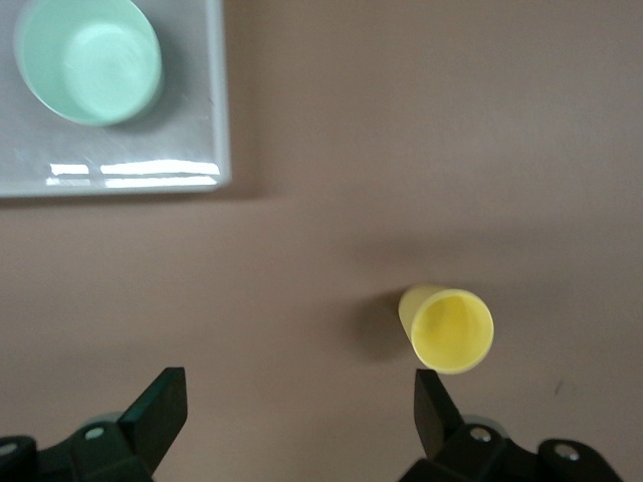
### To have my jaws aim straight at the pale mint-green round bowl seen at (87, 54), which way in my camera view: up or down?
up

### How much reach is still needed along the approach axis to get level with the yellow cup in cm?
22.0

### distance left right from fingers to the yellow cup in cm?
right 15.0

### Is the pale mint-green round bowl left or right of the robot hand?
left

### Would a 50 centimeters advance of the TCP along its approach vector fall short of the pale mint-green round bowl? Write 1 for yes and 0 for no.
0

